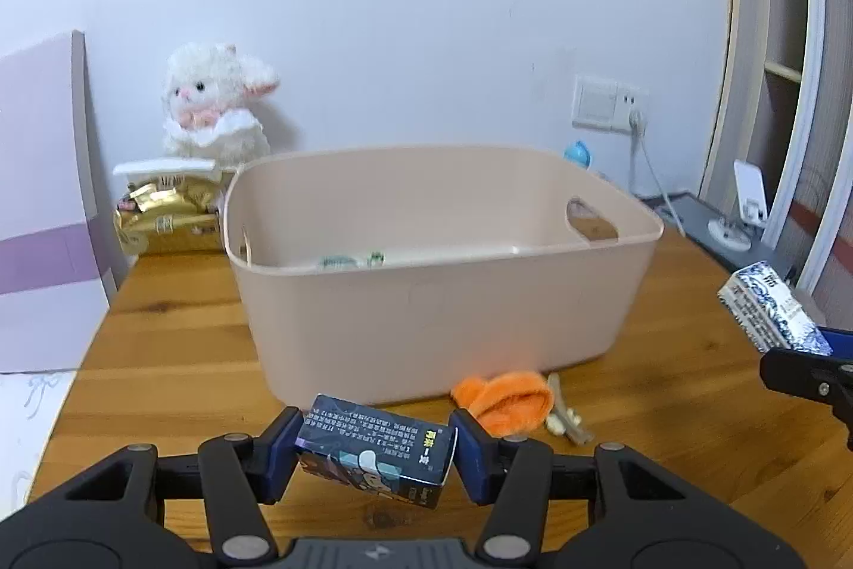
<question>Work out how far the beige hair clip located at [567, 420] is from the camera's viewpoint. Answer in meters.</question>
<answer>0.275 m</answer>
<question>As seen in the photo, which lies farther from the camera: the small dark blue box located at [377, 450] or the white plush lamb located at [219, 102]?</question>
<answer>the white plush lamb</answer>
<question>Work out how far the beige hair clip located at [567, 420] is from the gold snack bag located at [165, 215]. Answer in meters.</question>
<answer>0.448 m</answer>
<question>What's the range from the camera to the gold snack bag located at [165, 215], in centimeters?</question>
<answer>45.4 cm</answer>
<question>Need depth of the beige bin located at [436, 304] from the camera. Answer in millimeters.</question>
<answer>239 mm</answer>
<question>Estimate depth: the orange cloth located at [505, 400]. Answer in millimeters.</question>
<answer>283 mm</answer>
